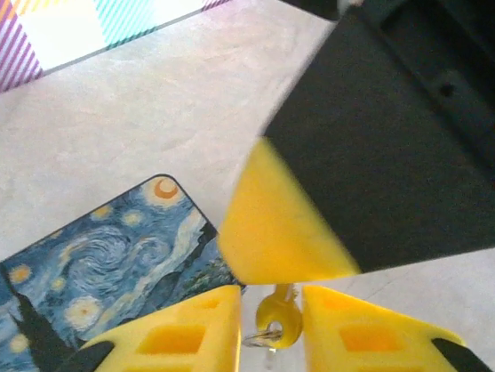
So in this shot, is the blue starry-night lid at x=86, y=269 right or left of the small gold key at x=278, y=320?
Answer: Left
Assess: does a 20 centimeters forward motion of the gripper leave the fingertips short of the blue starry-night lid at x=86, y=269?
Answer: No
